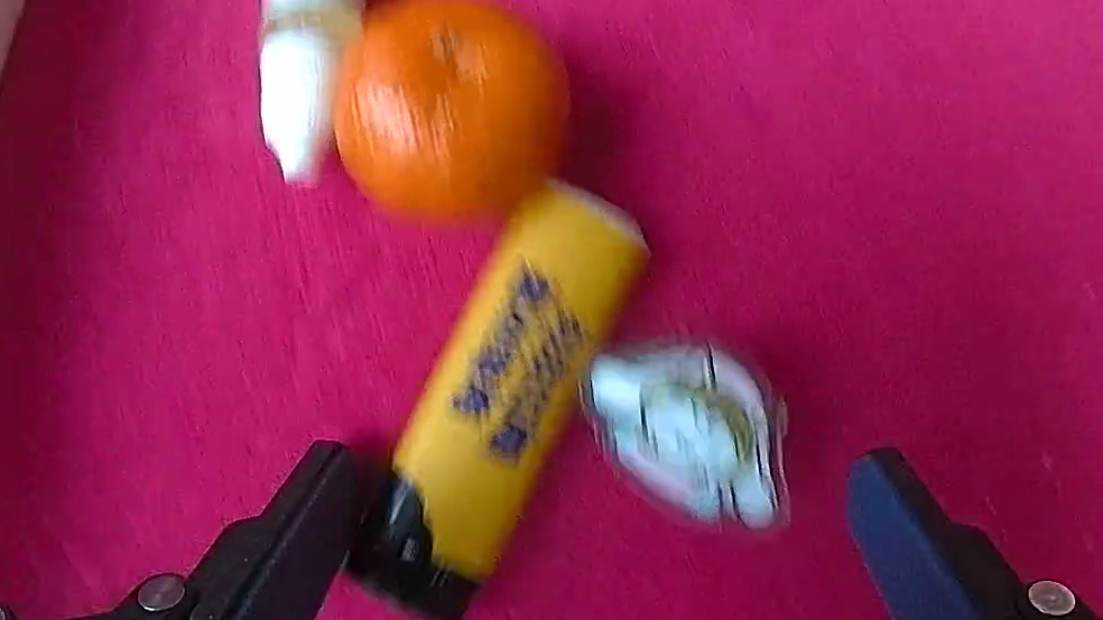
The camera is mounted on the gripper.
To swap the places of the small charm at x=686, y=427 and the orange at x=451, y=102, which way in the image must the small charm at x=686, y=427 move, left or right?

Left.

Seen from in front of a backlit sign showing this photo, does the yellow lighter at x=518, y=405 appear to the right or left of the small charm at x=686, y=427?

Left.

